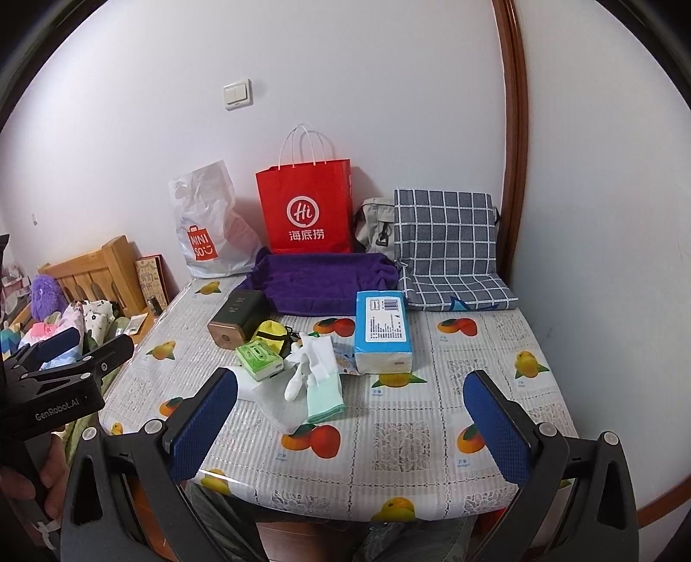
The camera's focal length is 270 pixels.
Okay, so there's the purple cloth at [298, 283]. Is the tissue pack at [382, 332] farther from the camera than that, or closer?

closer

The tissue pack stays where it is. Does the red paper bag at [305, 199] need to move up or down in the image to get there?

down

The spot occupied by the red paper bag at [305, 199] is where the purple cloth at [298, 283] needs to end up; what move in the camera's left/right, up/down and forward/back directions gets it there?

right 1.7 cm / up 21.1 cm / back 2.0 cm

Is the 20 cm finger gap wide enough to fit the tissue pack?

yes

